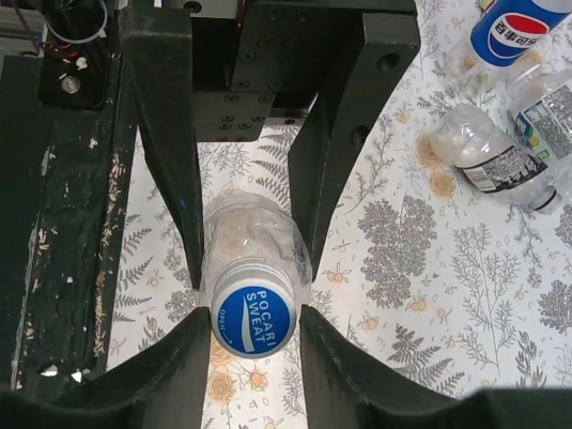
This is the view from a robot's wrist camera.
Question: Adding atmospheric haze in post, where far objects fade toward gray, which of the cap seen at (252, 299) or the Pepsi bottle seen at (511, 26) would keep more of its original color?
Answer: the cap

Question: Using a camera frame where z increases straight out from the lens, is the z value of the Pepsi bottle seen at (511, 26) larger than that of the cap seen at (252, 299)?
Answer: yes

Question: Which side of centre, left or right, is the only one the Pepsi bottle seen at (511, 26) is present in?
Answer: right

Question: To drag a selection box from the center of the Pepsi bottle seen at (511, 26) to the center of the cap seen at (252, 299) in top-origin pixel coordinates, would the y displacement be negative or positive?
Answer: positive

